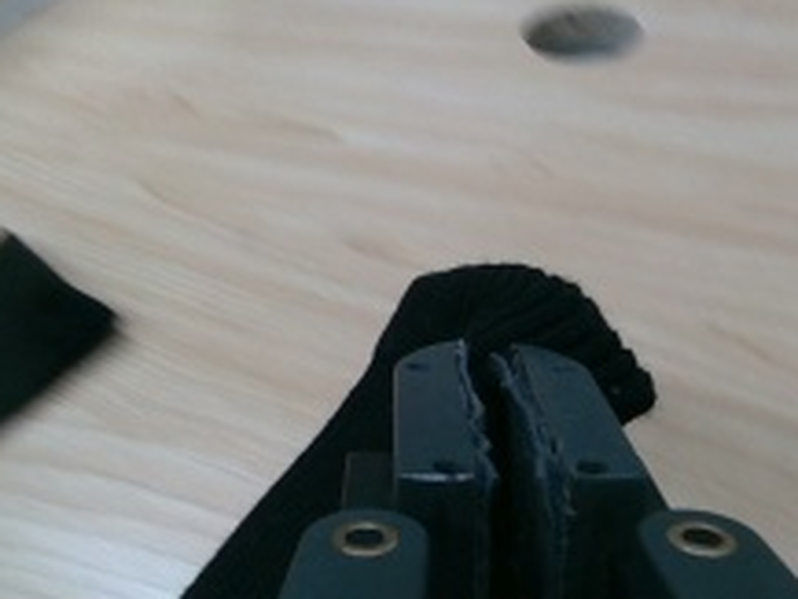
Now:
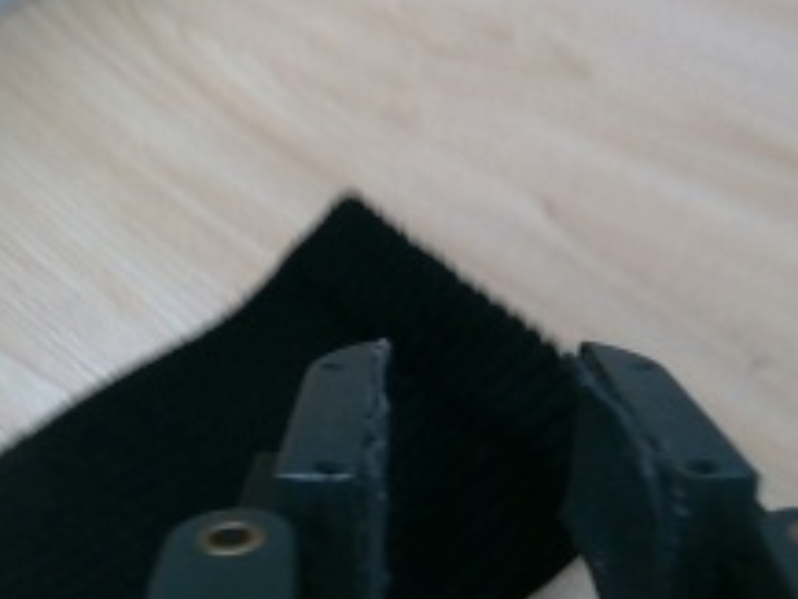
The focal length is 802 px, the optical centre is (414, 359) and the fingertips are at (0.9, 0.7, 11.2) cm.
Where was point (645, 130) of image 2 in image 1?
[218, 132]
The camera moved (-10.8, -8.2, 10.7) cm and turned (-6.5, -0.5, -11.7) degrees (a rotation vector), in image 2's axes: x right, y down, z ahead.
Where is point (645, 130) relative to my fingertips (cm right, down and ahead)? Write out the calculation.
Match in image 1: (218, 132)
Lens distortion: small
With the camera's turn undone = (218, 132) rotated by (6.5, 0.5, 11.7) degrees = (279, -5)
Shift in x = 279 - 645 = -366 px
Pixels from centre = 279 - 414 = -135 px
Depth = (focal length * move right - pixels from centre * move ahead) / shift = (802 * (-10.8) - (-135) * 10.7) / (-366) = (-8661.6 - (-1444.5)) / (-366) = -7217.1 / (-366) = 19.7 cm
Right of the camera = (x - centre x) * depth / focal length = (645 - 414) * 19.7 / 802 = 5.7 cm
Down from the camera = (y - centre y) * depth / focal length = (130 - 359) * 19.7 / 802 = -5.6 cm
Offset = (right, down, depth) - fingertips = (5.7, -5.6, 19.7) - (0.9, 0.7, 11.2) = (4.8, -6.3, 8.5) cm
Would closing now pinch that exact spot? no
